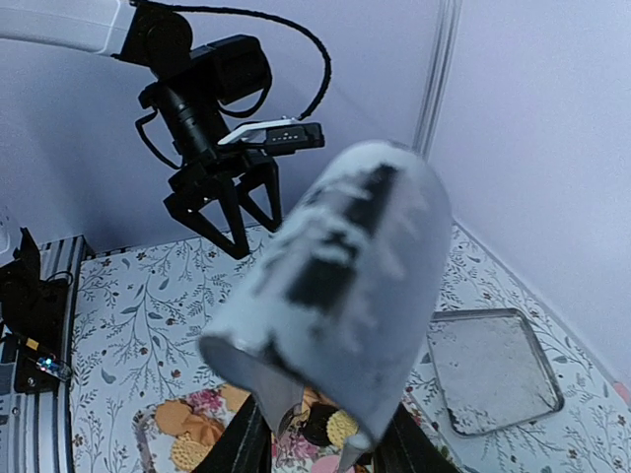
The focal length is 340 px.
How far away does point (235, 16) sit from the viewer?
42.7 centimetres

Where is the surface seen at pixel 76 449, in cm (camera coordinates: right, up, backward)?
(-26.3, -23.6, -24.9)

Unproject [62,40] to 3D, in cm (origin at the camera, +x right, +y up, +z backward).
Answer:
(-22.1, 16.8, -20.0)

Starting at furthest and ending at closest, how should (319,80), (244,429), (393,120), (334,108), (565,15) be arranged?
(393,120) > (334,108) > (319,80) > (565,15) > (244,429)

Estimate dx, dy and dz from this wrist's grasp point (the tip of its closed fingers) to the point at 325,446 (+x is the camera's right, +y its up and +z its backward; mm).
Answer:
(8, -166, -206)

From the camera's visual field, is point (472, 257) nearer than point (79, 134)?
No

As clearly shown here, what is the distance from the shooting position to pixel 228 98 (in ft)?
1.08

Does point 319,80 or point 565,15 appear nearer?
point 565,15

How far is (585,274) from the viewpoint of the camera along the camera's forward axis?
16.54 inches

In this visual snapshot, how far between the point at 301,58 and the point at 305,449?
56.0cm

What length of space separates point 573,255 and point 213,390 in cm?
56.0

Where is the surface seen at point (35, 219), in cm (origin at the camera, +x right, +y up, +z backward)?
(-51.6, 2.8, -46.8)

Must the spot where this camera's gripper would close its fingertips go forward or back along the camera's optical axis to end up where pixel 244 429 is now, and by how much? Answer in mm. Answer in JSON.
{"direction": "back", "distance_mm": 22}

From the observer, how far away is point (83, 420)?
28.0 cm

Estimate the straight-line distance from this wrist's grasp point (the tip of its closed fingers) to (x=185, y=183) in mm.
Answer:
244

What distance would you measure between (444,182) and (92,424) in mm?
752

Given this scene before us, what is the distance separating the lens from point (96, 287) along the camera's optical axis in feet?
1.44

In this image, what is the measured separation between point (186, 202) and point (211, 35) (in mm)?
317

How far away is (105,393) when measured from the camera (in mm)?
313

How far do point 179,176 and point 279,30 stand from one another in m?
0.33

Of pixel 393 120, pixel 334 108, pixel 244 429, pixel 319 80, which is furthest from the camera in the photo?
pixel 393 120

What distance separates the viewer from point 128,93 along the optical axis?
433 millimetres

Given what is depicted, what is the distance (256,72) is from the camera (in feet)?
1.08

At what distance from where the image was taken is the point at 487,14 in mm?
473

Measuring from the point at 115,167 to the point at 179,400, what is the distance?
39.5cm

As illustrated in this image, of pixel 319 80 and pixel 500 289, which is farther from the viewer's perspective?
pixel 319 80

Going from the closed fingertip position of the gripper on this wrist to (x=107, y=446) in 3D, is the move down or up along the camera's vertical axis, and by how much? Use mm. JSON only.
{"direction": "down", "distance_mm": 177}
